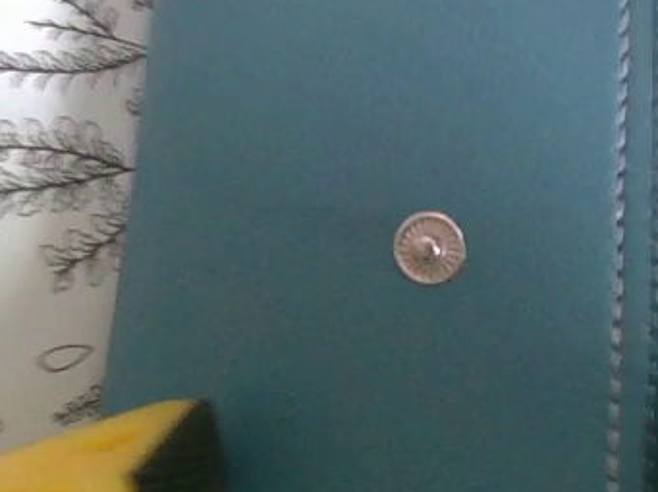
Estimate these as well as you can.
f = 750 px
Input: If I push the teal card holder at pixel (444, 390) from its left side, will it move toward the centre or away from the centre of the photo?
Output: away from the centre
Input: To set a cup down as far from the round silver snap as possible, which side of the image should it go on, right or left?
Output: left
